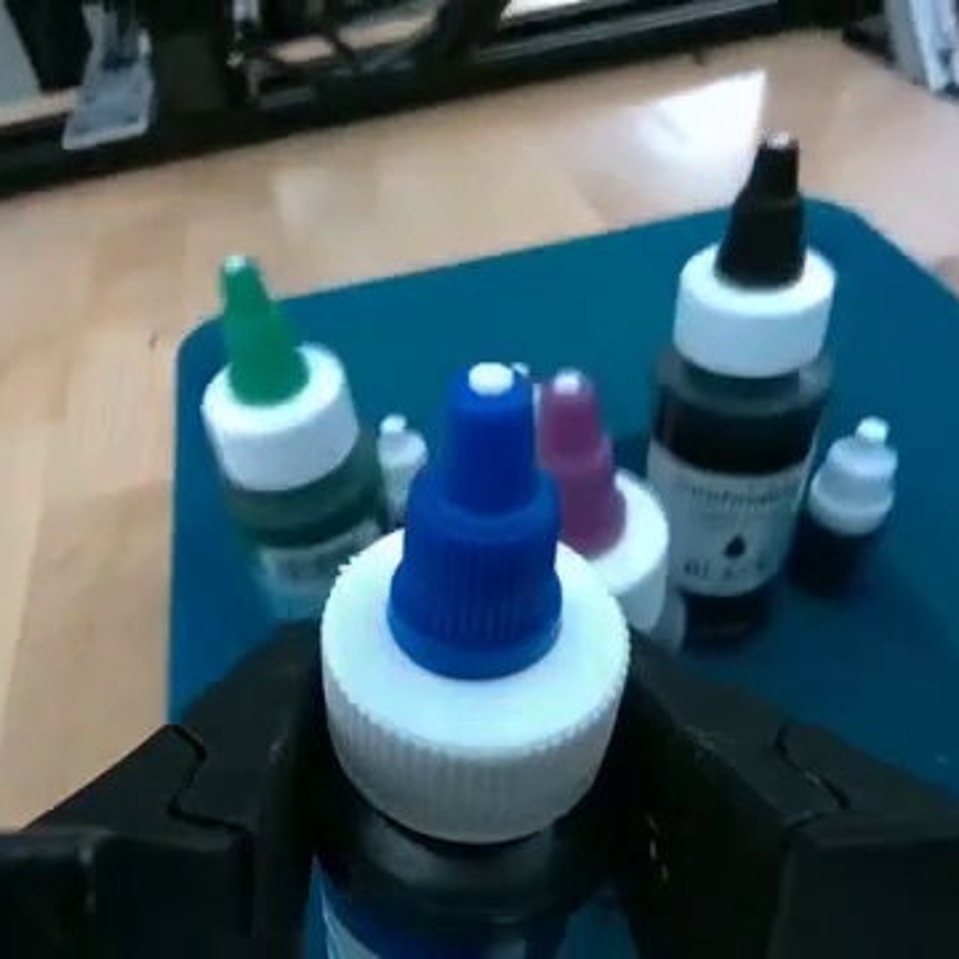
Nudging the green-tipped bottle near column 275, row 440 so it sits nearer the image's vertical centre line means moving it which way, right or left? right
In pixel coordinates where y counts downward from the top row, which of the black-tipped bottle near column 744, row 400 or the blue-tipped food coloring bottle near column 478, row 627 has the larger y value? the blue-tipped food coloring bottle
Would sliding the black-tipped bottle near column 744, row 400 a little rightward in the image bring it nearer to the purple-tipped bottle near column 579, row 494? no
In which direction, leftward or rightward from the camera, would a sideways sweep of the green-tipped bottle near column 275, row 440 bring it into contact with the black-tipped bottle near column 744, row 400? rightward
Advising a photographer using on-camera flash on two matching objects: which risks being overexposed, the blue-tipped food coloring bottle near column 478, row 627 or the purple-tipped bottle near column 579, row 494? the blue-tipped food coloring bottle
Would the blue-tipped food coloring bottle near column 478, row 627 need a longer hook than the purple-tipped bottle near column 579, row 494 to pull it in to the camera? no
